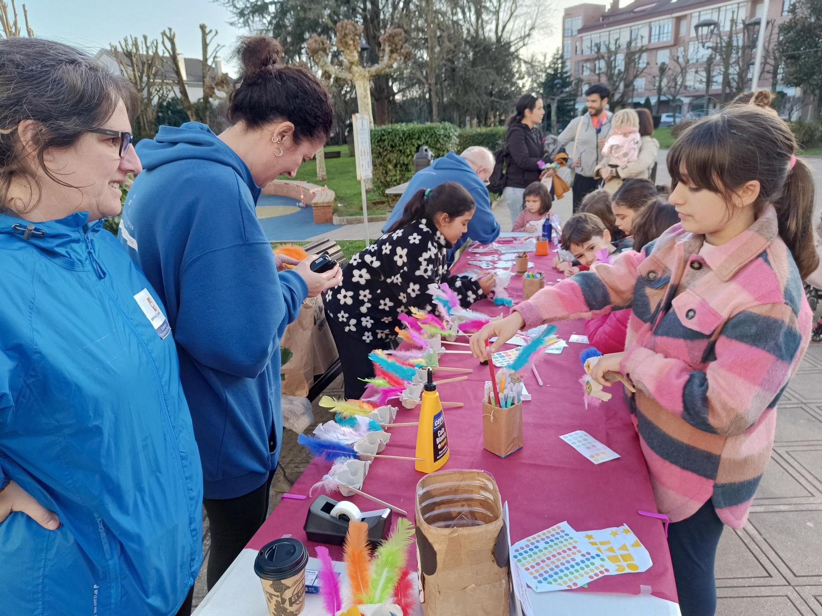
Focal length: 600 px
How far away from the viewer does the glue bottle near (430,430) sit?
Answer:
114.5 centimeters
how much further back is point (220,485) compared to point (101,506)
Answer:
36.4 centimeters
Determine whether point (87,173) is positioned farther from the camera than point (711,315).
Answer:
no
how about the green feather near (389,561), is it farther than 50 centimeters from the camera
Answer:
yes
